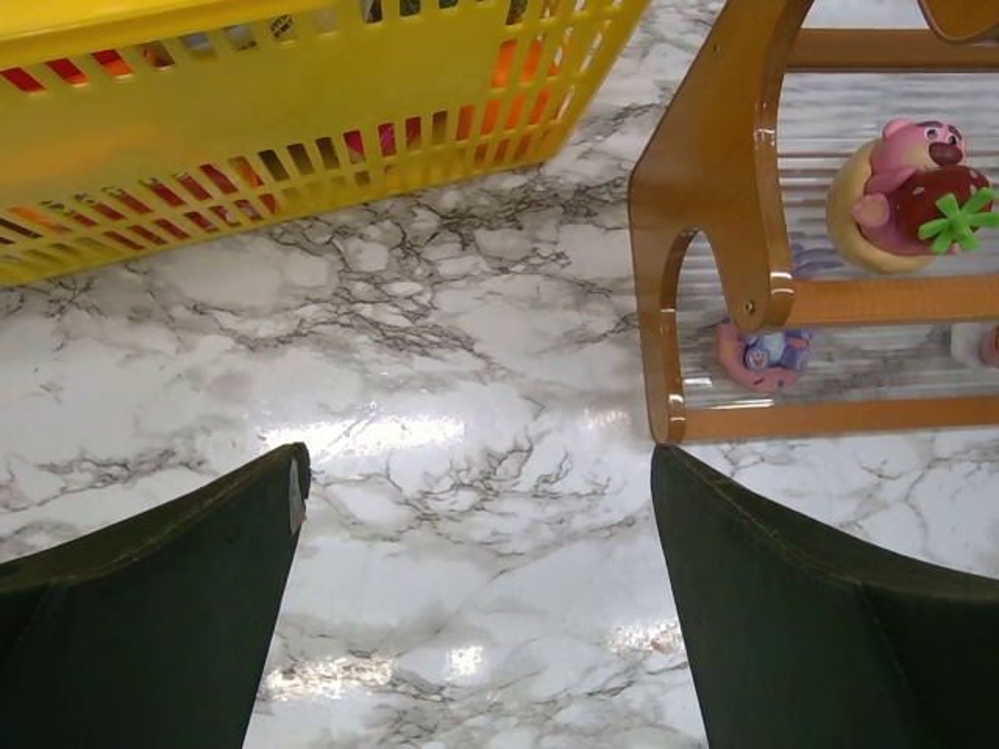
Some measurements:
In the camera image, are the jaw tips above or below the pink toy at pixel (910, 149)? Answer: The jaw tips appear below the pink toy at pixel (910, 149) in the camera image.
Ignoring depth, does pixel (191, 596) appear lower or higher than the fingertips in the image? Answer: In the image, pixel (191, 596) appears lower than the fingertips.
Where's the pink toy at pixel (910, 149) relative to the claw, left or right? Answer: Right, I think.
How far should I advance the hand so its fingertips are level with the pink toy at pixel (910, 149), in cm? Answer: About 14.9 centimeters, forward only.
